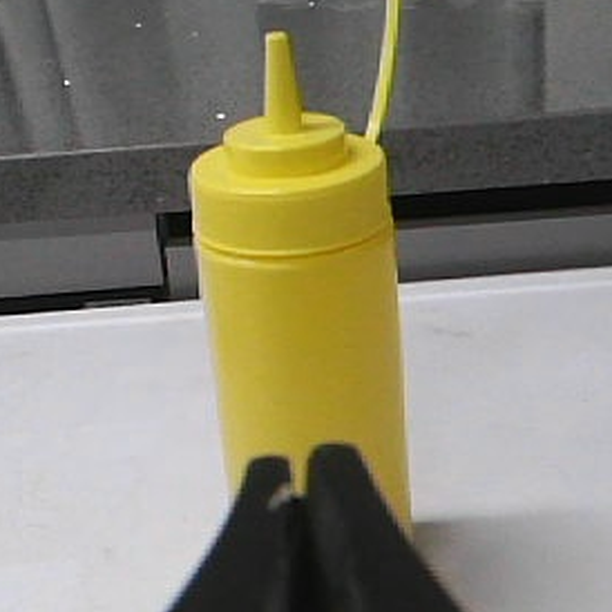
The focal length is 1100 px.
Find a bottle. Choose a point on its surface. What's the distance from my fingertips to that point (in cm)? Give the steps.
Where the fingertips would meet: at (329, 535), depth: about 11.7 cm
Bottle: at (295, 249), depth: about 31.4 cm
Ahead = object depth - fingertip depth = 31.4 - 11.7 = 19.7 cm
Right of the fingertips: about -0.4 cm
Down from the fingertips: about -2.7 cm
Distance = sqrt(ahead^2 + right^2 + down^2) = sqrt(19.7^2 + (-0.4)^2 + (-2.7)^2) = 19.9 cm
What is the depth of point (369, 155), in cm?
33.1
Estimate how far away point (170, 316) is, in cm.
62.0
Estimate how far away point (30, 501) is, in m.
0.466
